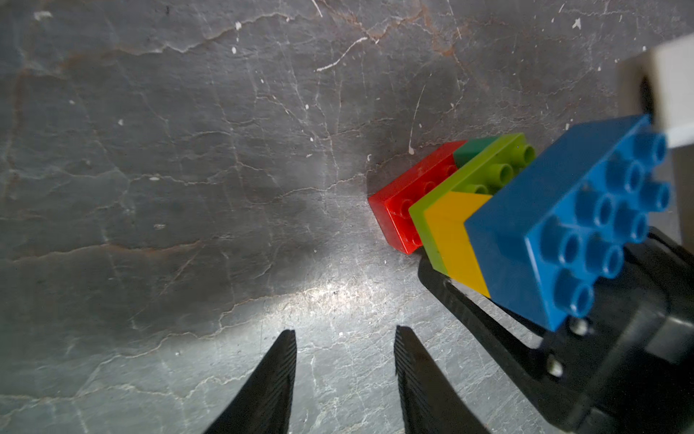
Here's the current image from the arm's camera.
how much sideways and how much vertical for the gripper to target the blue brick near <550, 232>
That's 5.6 cm right and 5.3 cm up.
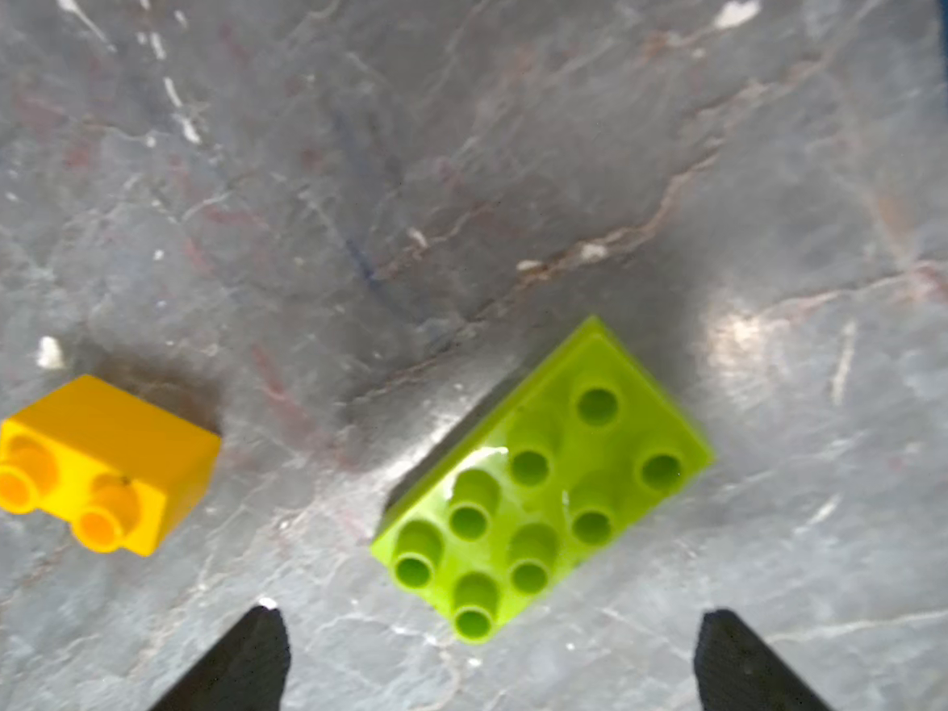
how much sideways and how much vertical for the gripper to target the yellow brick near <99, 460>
That's 7.4 cm left and 2.3 cm up.
